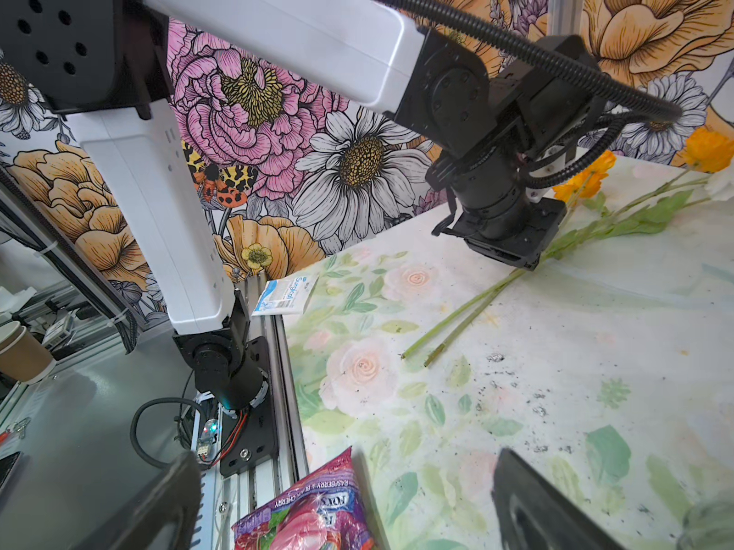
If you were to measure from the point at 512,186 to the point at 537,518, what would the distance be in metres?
0.273

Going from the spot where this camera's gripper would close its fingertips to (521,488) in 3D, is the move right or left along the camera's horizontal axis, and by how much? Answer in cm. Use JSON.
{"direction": "right", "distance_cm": 4.7}

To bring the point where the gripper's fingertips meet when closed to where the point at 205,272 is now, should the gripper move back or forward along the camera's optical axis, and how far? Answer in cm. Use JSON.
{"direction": "forward", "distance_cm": 17.9}

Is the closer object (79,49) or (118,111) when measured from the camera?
(79,49)

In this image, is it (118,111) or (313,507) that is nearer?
(118,111)

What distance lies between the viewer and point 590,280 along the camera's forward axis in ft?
1.387

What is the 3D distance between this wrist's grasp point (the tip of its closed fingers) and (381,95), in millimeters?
224

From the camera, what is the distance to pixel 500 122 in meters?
0.268

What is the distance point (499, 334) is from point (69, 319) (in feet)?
3.288

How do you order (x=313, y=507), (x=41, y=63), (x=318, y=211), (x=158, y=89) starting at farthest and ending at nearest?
(x=318, y=211), (x=313, y=507), (x=158, y=89), (x=41, y=63)

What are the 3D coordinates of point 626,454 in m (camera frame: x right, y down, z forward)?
(0.220, 0.144, 0.271)

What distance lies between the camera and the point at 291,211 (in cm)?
64.0

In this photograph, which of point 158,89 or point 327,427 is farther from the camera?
point 327,427

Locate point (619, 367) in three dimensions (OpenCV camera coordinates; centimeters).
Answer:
(25.5, 8.9, 32.8)

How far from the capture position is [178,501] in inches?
2.84

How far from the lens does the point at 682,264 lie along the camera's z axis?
407 mm

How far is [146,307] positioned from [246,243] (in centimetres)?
25.4

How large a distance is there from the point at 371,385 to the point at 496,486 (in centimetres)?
30.3

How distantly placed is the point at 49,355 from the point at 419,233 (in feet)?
2.742

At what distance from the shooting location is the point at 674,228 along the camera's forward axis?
1.498 ft

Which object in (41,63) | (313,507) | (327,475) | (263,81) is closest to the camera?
(41,63)

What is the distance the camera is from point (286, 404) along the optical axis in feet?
1.297

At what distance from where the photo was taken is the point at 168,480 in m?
0.072

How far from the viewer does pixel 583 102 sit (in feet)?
0.872

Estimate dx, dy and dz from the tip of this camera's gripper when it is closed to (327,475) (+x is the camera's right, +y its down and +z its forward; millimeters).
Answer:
(-31, 127, 197)

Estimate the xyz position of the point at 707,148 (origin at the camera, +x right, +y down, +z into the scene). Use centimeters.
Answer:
(42.6, -14.9, 43.0)

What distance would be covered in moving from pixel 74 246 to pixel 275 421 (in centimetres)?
50.2
